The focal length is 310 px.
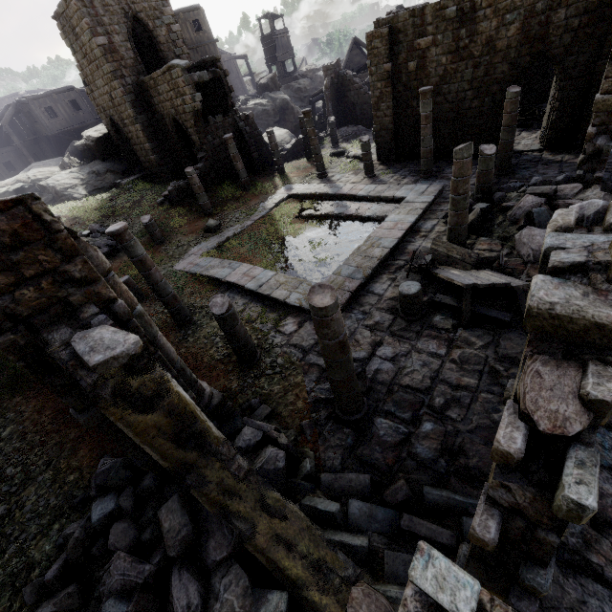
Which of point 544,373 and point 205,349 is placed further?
point 205,349

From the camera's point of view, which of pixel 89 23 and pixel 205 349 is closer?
pixel 205 349

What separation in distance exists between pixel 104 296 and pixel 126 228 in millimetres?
5443

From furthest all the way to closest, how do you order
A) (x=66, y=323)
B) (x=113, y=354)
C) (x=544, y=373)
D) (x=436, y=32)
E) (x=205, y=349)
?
1. (x=436, y=32)
2. (x=205, y=349)
3. (x=66, y=323)
4. (x=113, y=354)
5. (x=544, y=373)

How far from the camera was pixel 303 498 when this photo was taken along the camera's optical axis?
5305 millimetres

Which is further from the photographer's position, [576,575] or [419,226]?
[419,226]

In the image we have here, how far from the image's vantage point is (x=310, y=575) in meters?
3.95

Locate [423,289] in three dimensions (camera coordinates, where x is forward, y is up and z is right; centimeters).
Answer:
(938, 51, 359)

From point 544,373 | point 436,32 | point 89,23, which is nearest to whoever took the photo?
point 544,373

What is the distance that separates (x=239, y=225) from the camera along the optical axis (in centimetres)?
1680

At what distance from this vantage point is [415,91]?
16.6 metres

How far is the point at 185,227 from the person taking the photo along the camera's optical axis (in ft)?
56.9

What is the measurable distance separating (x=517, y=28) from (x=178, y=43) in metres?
20.9

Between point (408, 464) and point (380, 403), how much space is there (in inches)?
55.6

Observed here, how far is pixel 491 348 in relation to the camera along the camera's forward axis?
7.19m

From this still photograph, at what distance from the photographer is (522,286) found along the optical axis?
7246 mm

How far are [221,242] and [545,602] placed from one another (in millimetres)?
15616

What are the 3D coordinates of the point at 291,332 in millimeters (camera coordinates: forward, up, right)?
(9398, -808, -455)

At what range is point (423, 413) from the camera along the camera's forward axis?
6422mm

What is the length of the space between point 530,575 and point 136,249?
10177 millimetres

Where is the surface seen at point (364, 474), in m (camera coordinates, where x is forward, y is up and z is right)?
(5.51, -3.04, 1.06)

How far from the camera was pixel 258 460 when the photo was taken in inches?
224

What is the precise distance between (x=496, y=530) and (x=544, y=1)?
18708 mm
